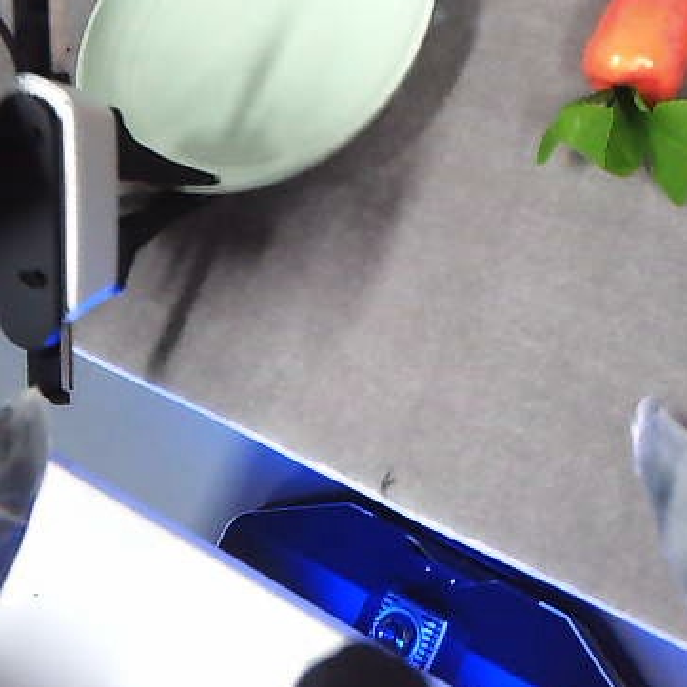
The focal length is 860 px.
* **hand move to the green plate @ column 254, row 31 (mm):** left 50, up 18, forward 364
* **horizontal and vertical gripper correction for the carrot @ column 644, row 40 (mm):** right 118, up 29
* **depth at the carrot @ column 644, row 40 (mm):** 341
